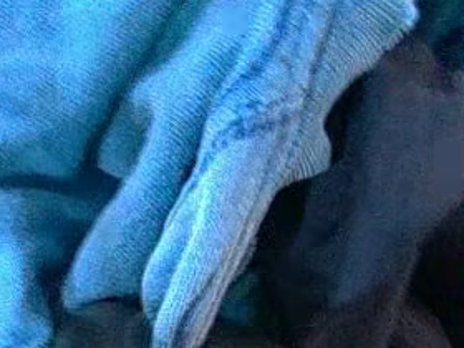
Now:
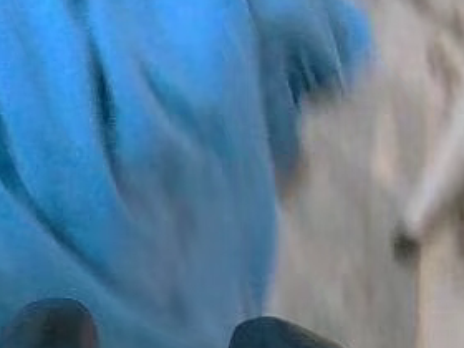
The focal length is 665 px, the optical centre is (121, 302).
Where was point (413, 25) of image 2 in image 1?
out of view
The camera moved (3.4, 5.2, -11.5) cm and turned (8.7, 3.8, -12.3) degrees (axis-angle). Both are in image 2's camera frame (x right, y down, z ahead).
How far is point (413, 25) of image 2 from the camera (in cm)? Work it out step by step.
In image 1: out of view, so can't triangulate
Estimated depth: about 107.0 cm
